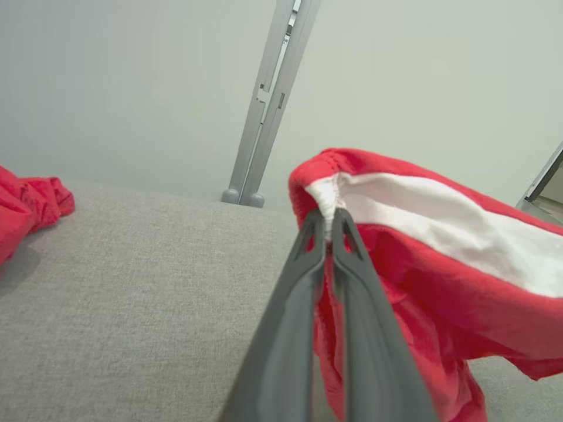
What is the distance between the camera and point (360, 36)? 23.6 in
Say the depth of point (545, 101). 29.2 in
Guess how far point (368, 122) is from the lens. 27.8 in
How much distance separates the camera from point (248, 17)? 22.0 in
So how far away from us is point (368, 86) in this picture? 25.9 in
